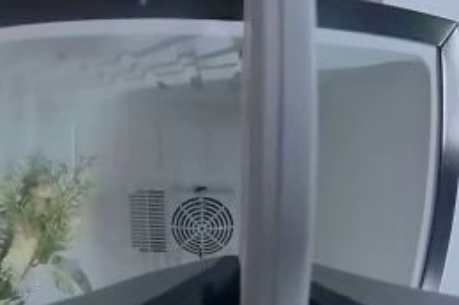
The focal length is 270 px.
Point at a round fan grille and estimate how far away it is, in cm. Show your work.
Pixel: (200, 226)
Edge pixels: (182, 204), (223, 246)
Apparent span = √((223 − 182)² + (246 − 204)²) = 59 px
True span ≈ 7.7 cm
Distance from the camera = focal length × true span / apparent span = 270 × 7.7 / 59 = 35.2 cm
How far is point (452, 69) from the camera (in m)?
0.146
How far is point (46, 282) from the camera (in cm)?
20.8
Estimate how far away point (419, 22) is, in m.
0.143
